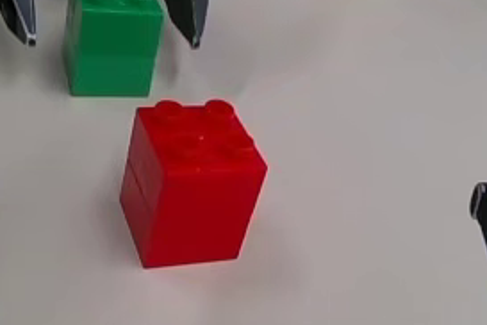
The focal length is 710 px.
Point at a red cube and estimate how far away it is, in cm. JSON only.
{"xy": [193, 168], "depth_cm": 19.7}
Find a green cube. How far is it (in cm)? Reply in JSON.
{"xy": [115, 16], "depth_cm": 26.1}
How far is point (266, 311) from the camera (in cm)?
21.0
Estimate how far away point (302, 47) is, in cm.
34.8
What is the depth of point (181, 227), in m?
0.207
